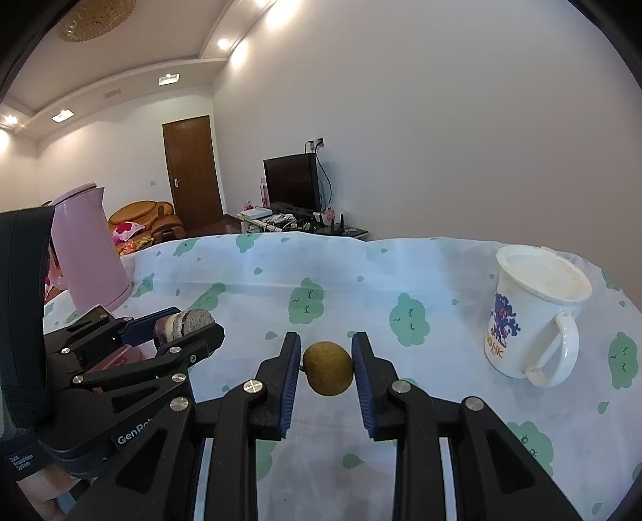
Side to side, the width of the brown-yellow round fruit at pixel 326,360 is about 0.022 meters.
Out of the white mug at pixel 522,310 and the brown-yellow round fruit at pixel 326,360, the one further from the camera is the white mug.
